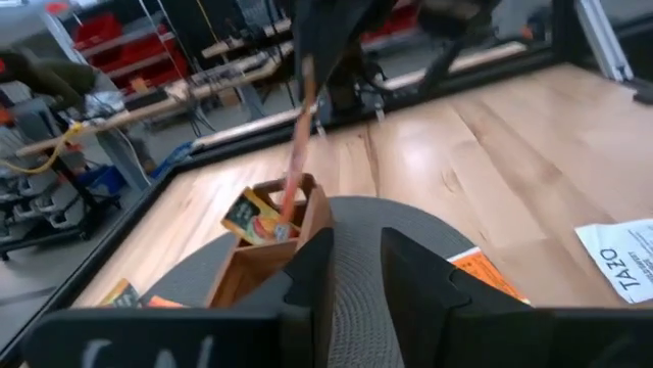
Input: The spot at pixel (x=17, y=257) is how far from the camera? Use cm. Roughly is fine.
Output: 268 cm
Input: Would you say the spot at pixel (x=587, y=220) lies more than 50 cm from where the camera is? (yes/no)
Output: no
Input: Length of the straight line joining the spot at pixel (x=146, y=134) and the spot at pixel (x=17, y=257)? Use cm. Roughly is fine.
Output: 185 cm
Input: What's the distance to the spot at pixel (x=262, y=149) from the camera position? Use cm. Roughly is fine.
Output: 63 cm
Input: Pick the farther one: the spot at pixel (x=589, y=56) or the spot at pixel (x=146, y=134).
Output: the spot at pixel (x=146, y=134)
